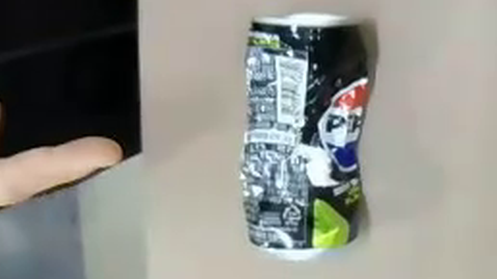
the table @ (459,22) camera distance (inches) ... 11.8
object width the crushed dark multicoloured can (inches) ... 2.2
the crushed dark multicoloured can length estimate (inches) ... 4.2
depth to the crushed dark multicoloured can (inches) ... 12.2
